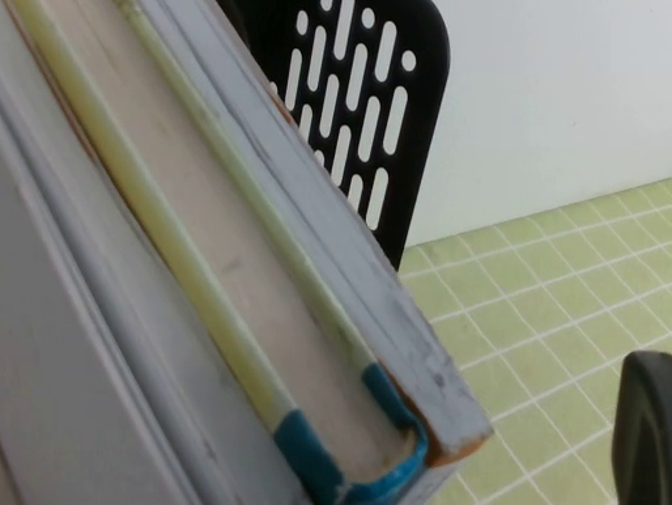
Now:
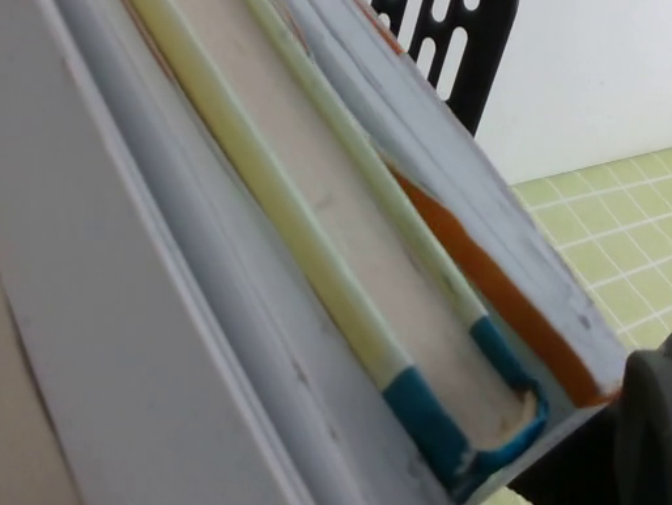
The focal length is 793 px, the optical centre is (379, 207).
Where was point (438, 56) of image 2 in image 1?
[383, 113]
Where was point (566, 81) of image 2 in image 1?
[537, 124]
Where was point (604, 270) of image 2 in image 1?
[588, 305]
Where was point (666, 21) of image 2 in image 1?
[631, 63]
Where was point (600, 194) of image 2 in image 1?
[584, 230]
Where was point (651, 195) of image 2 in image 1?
[636, 229]
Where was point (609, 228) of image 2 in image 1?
[593, 263]
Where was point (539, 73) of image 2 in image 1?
[508, 118]
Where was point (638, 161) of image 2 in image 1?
[622, 196]
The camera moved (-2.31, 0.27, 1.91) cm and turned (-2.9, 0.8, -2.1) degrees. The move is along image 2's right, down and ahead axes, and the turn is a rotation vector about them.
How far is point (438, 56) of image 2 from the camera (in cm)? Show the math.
Match in image 1: (383, 113)
Lens distortion: small
With the camera's turn undone = (383, 113) rotated by (2.9, -0.8, 2.1) degrees = (376, 72)
Disparity in x = 376 - 438 = -62 px
Pixels from centre = 376 - 379 = -3 px
Depth = (focal length × move right - pixels from centre × move ahead) / disparity = (793 × (-2.31) - (-3) × 1.91) / (-62) = (-1831.83 - (-5.73)) / (-62) = -1826.1 / (-62) = 29.5 cm
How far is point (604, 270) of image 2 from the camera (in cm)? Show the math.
Match in image 1: (588, 305)
Lens distortion: small
With the camera's turn undone = (588, 305) rotated by (2.9, -0.8, 2.1) degrees = (572, 272)
Disparity in x = 572 - 604 = -32 px
Pixels from centre = 572 - 379 = 193 px
Depth = (focal length × move right - pixels from centre × move ahead) / disparity = (793 × (-2.31) - 193 × 1.91) / (-32) = (-1831.83 - 368.63) / (-32) = -2200.46 / (-32) = 68.8 cm
